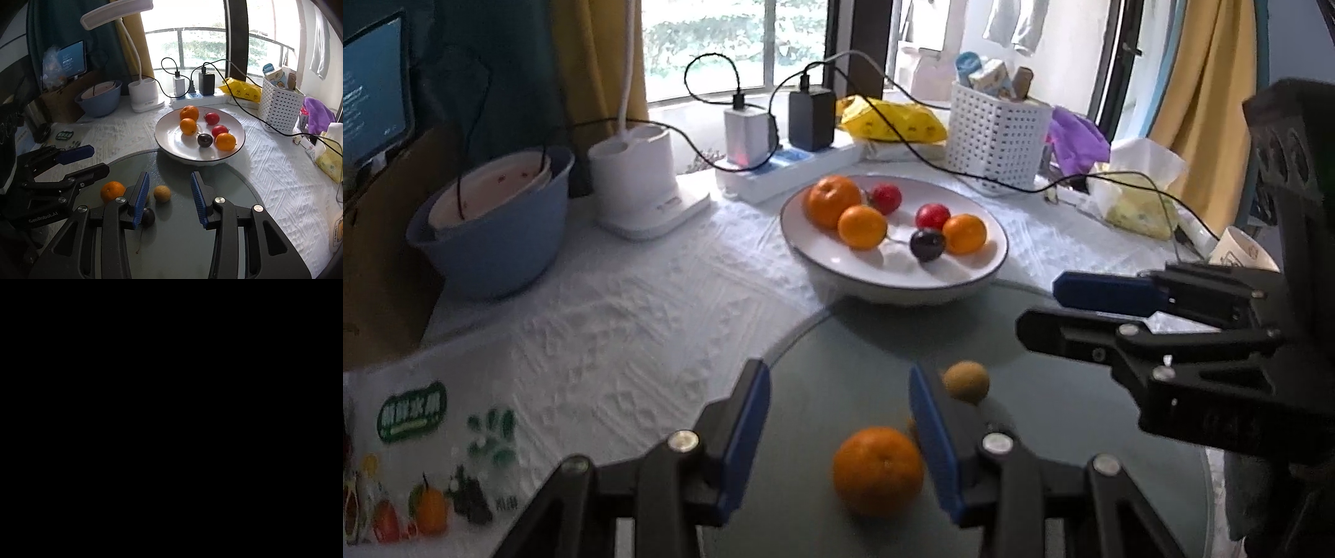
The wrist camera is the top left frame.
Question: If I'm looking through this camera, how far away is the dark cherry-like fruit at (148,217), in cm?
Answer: 14 cm

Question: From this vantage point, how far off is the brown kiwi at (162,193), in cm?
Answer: 16 cm

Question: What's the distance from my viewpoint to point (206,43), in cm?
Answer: 131 cm

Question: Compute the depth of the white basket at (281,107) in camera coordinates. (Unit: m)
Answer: 0.21 m

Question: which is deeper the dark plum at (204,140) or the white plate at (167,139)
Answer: The white plate

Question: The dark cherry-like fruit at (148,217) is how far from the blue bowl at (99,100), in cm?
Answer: 33 cm

